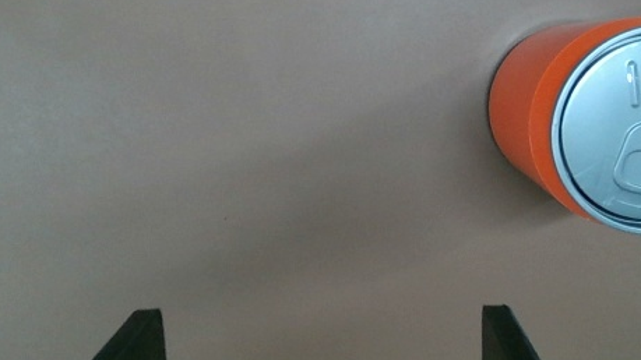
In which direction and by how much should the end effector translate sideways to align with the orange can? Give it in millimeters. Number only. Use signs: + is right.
225
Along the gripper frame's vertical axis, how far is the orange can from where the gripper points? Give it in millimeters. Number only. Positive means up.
31
